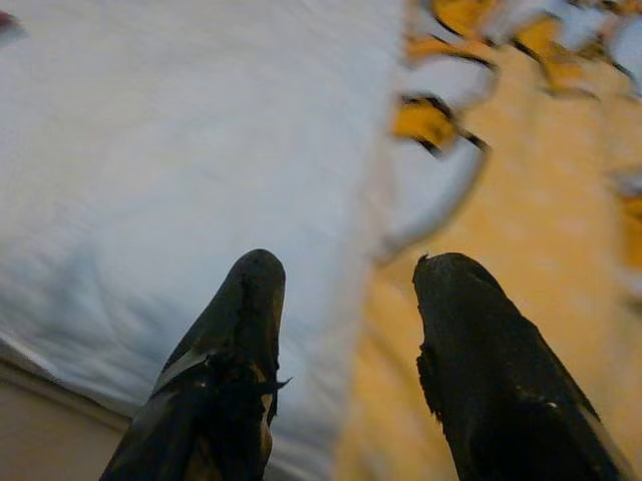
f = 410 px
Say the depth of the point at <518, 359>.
0.063 m
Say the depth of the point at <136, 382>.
0.333 m
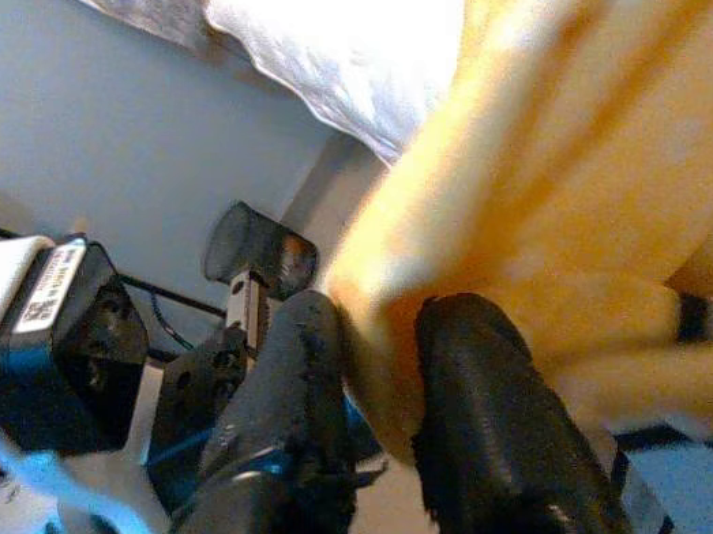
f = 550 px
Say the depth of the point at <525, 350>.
0.076 m
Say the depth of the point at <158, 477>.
0.140 m
